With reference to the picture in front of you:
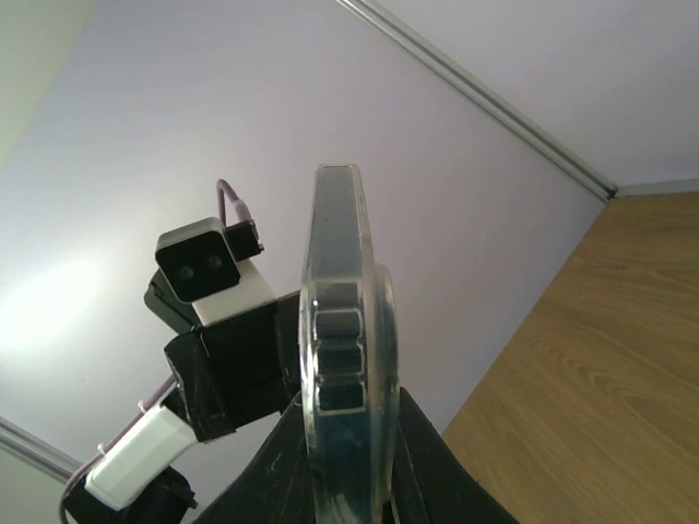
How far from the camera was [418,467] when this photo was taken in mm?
61

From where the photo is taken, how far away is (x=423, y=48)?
0.762 meters

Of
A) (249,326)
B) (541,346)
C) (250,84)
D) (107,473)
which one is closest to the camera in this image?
(249,326)

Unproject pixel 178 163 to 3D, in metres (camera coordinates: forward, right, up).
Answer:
(0.765, -0.311, 0.181)

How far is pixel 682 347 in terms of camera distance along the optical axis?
0.460 m

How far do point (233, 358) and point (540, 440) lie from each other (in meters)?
0.473

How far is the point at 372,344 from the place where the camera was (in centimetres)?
6.4

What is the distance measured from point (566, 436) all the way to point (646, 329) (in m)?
0.164

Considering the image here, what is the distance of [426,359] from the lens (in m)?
0.835

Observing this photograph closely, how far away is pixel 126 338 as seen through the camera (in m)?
0.796

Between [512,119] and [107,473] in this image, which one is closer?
[107,473]

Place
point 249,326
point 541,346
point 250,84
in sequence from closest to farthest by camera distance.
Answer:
point 249,326 < point 541,346 < point 250,84

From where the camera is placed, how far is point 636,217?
663 millimetres

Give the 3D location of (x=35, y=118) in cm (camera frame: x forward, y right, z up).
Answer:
(74.3, -55.5, 25.6)

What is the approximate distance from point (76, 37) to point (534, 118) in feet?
2.673

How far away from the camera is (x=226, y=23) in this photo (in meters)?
0.743

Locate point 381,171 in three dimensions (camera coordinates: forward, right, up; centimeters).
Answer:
(79.1, 5.6, 17.0)

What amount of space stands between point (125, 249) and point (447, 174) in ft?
2.000

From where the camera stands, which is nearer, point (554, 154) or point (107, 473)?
point (107, 473)

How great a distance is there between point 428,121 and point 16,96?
2.386ft

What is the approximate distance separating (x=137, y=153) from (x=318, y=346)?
81.9cm

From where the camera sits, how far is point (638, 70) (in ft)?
1.633

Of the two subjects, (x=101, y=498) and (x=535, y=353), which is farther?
(x=535, y=353)
